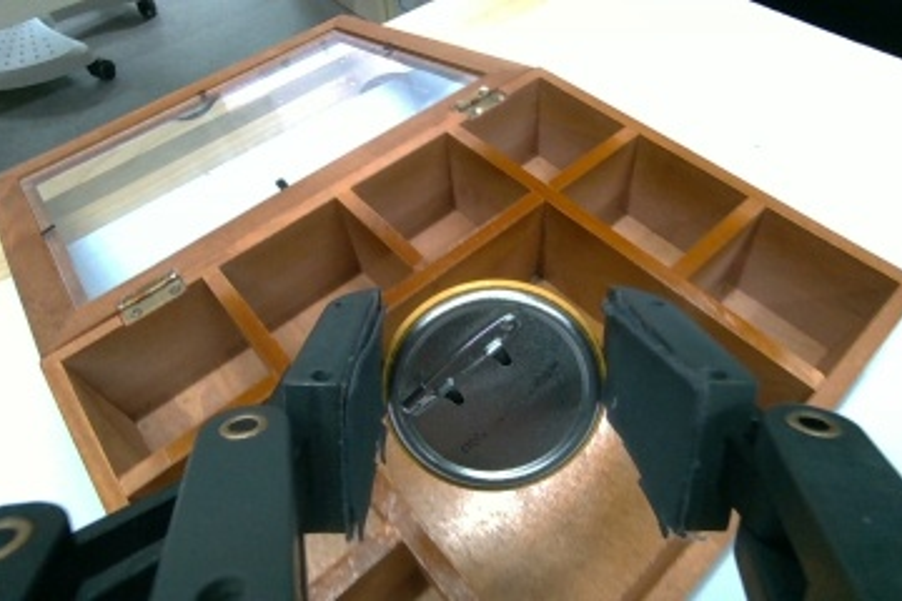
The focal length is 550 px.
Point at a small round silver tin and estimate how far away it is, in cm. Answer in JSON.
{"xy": [494, 369], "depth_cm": 9.7}
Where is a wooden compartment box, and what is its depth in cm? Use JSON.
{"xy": [487, 184], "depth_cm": 25.3}
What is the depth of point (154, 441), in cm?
22.5
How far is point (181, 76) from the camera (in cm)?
150.1
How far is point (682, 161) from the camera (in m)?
0.239
